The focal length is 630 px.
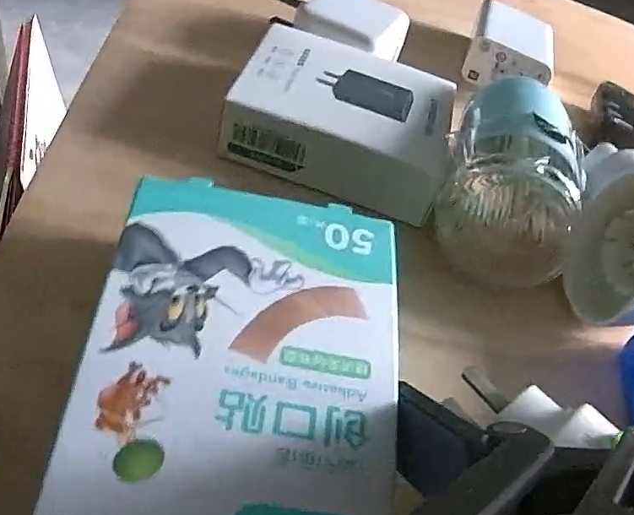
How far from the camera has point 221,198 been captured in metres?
0.150

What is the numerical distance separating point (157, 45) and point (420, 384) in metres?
0.169

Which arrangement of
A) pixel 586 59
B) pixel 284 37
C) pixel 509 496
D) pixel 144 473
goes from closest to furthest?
pixel 509 496
pixel 144 473
pixel 284 37
pixel 586 59

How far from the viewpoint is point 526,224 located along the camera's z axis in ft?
0.581

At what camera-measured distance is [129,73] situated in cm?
22.5

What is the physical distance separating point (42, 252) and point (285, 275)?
7.5 cm

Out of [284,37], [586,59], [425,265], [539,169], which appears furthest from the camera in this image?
[586,59]

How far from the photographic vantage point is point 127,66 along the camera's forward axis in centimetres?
22.9

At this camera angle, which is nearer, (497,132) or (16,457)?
(16,457)

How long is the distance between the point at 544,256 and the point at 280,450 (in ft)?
0.353

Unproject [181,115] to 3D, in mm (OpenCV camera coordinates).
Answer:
(-47, -51, 216)

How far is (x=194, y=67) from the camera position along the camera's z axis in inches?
9.31

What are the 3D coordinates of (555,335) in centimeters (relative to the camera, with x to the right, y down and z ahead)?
(7.7, 2.5, 19.2)

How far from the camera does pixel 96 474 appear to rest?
0.104 metres

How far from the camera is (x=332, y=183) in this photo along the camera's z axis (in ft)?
0.656

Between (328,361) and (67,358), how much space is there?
6.7cm

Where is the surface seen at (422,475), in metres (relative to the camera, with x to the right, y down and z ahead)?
(0.022, 0.042, 0.118)

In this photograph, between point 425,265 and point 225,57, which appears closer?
point 425,265

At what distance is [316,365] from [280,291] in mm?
19

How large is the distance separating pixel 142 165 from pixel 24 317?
0.220 feet

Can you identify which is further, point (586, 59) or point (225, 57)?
point (586, 59)

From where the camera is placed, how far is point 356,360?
13.2 centimetres

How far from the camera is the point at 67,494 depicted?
101 mm
